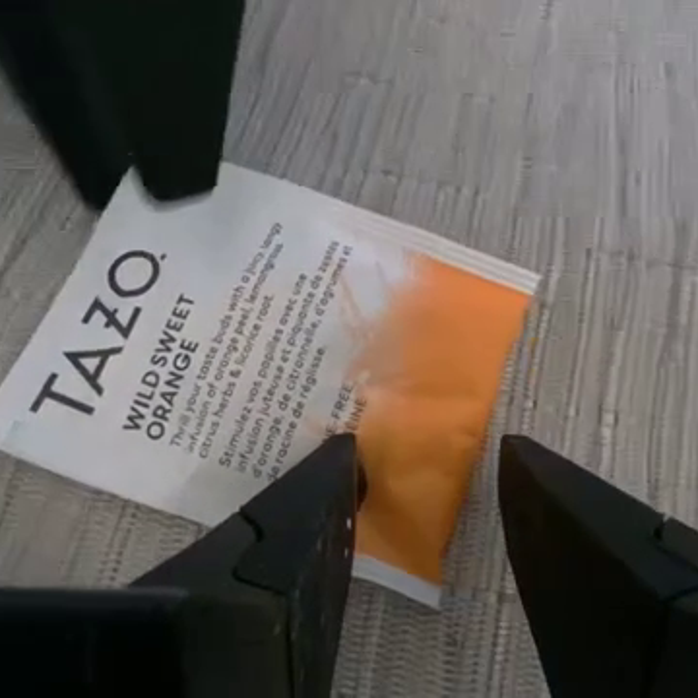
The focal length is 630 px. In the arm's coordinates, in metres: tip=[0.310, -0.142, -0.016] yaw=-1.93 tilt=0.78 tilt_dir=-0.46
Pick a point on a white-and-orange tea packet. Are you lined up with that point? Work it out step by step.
White-and-orange tea packet: at (249, 369)
Spot straight below the gripper: (408, 466)
Offset right in the picture: about -0.028 m
Offset up in the picture: about 0.013 m
Picture right, in the arm's axes = (cos(yaw), sin(yaw)) = (cos(-1.93), sin(-1.93)) = (-0.352, -0.936)
Picture up, in the arm's axes = (-sin(yaw), cos(yaw)) = (0.936, -0.352)
Move = offset right * picture right + offset up * picture up = -0.028 * (-0.352, -0.936) + 0.013 * (0.936, -0.352) = (0.022, 0.022) m
New position = tip + move = (0.310, -0.142) + (0.022, 0.022) = (0.332, -0.120) m
Length of the move = sqrt(0.022^2 + 0.022^2) = 0.031 m
Lined up (within 0.02 m)? 0.031 >= 0.02, so no
